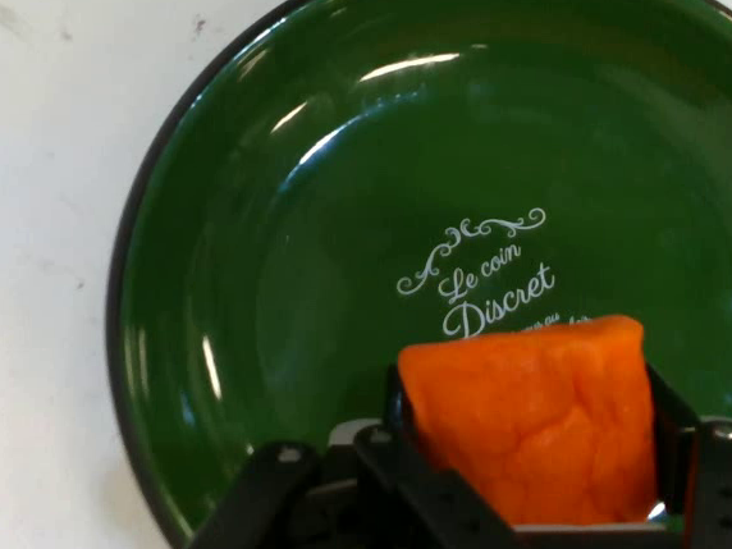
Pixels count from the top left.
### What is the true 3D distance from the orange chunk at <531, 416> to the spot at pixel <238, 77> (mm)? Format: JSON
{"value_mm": 141}

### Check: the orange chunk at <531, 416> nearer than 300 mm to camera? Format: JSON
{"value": true}

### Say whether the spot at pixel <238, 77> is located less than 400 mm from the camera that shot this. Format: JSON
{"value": true}

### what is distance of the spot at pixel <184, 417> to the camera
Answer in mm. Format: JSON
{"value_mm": 228}

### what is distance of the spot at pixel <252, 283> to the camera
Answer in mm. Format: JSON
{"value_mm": 246}

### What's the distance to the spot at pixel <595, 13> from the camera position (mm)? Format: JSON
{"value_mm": 245}

